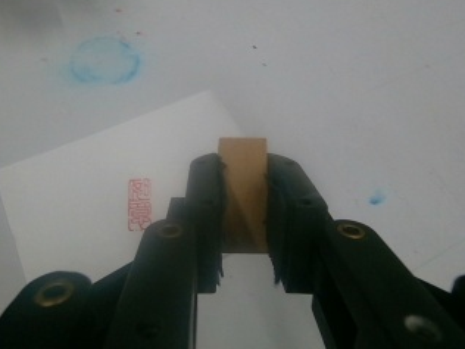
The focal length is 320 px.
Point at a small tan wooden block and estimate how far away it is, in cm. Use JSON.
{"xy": [240, 150], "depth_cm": 10.7}
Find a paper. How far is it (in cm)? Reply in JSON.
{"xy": [84, 193], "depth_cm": 18.8}
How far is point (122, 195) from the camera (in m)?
0.19
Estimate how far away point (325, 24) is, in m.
0.27
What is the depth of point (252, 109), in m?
0.22
